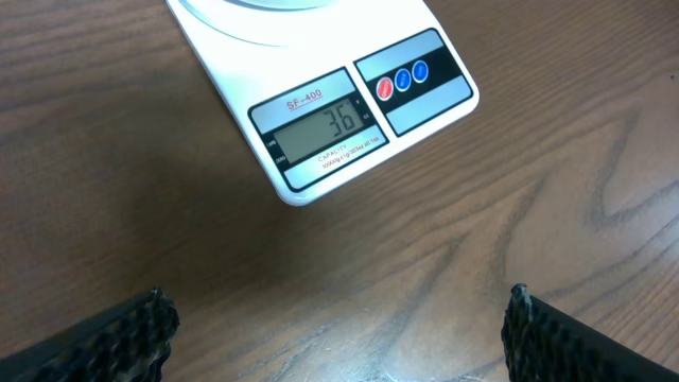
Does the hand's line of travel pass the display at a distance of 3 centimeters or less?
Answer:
Yes
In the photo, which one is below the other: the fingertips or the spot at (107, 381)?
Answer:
The spot at (107, 381)
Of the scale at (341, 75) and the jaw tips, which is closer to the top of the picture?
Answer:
The scale at (341, 75)
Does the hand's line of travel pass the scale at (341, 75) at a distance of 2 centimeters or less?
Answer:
No
